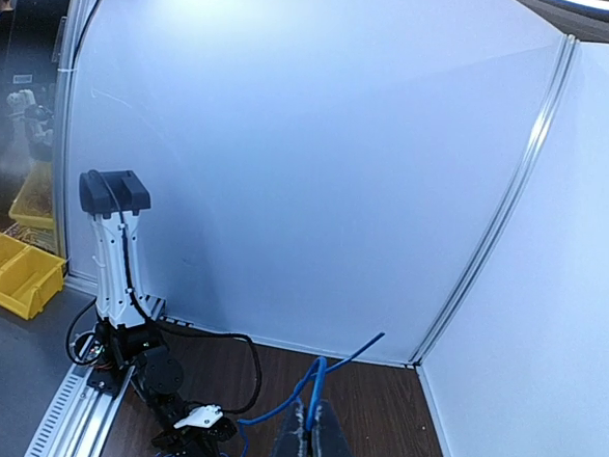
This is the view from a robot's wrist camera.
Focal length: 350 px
> The surface at (487, 10) vs the surface at (571, 365): is the first one farther from the camera? Return JSON.
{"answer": true}
> The surface at (536, 215) vs the surface at (18, 185): is the first one farther from the camera? Return JSON.
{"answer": false}
> What's the depth of the surface at (46, 36) in this frame, in mm? Return JSON.
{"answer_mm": 584}
> Find the distance between the surface at (153, 137) and the camera. Give it in mm. Return JSON.
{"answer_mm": 656}
> Along the viewing direction, how far away is the surface at (463, 70), in mm? Return JSON.
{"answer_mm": 608}
> What's the length of the vector from the surface at (463, 70) to the surface at (571, 365), in mm? Return JSON.
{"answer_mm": 591}
> How distant is the surface at (18, 185) from the surface at (536, 215), in mm? Return JSON.
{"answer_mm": 1324}
> Distance from the surface at (153, 137) to the surface at (487, 10), in mm? Return JSON.
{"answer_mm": 728}
